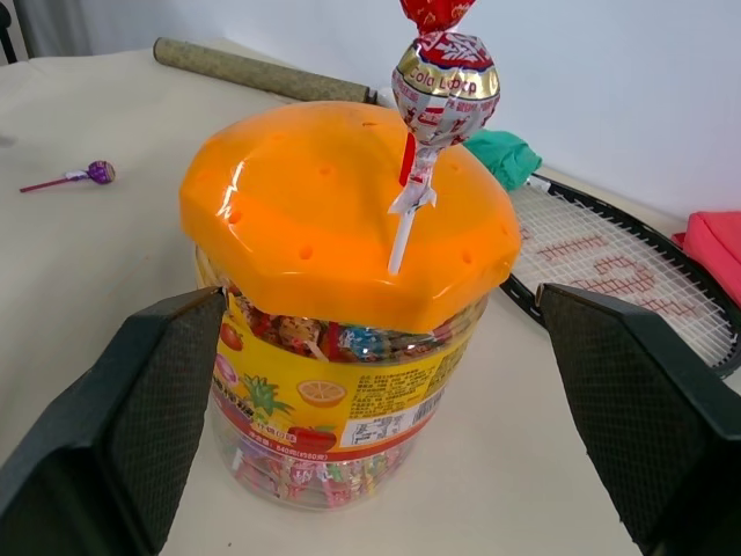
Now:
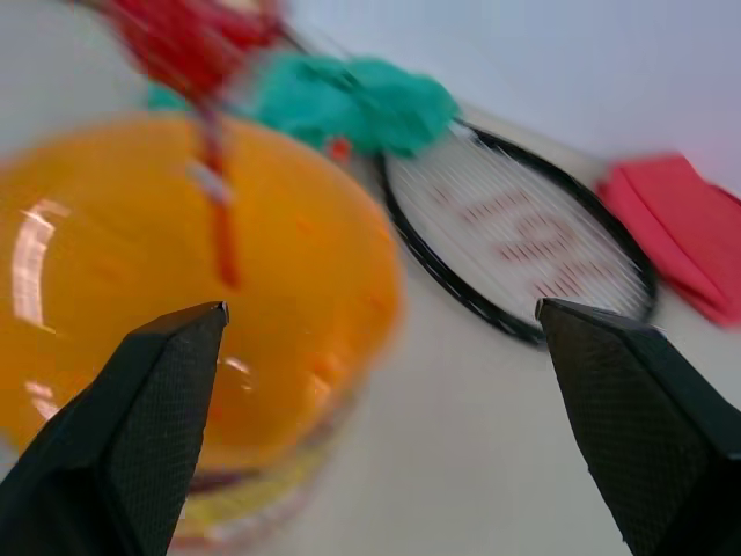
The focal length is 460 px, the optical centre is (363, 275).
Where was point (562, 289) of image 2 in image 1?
hidden
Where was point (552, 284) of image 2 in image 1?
hidden
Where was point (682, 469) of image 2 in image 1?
on the gripper
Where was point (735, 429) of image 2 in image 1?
on the gripper
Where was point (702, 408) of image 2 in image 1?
on the gripper
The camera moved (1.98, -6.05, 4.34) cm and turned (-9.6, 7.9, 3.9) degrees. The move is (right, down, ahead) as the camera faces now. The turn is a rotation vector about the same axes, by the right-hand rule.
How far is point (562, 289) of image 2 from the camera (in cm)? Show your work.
In image 1: hidden, so can't triangulate
Depth ~ 43.5 cm
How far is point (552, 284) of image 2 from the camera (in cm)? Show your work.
In image 1: hidden, so can't triangulate
Depth ~ 43.5 cm
